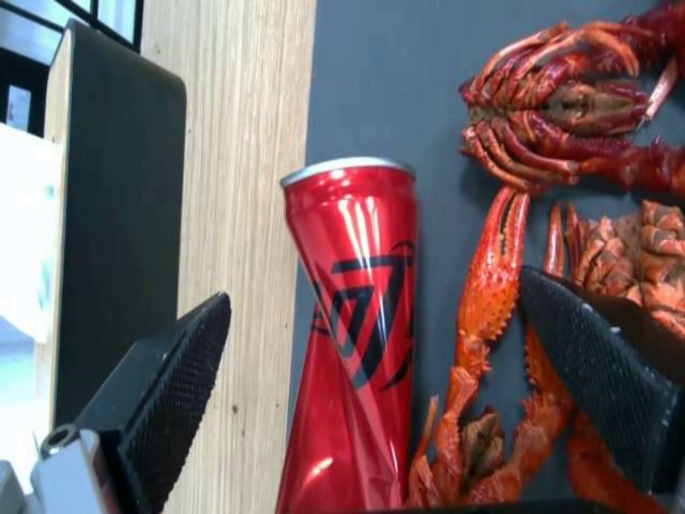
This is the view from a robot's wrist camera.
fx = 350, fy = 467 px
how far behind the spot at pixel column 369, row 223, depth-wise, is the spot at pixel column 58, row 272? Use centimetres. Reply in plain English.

Around 13.5 cm deeper.

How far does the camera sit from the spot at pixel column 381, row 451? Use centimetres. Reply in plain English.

Roughly 13.3 cm from the viewpoint.

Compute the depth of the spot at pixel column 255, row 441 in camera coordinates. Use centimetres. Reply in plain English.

Somewhere near 23.7 cm.

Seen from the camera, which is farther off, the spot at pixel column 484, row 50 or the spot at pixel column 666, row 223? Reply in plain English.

The spot at pixel column 484, row 50 sits farther back.

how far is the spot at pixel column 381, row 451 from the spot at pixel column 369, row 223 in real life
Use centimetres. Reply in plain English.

Somewhere around 6.5 cm.

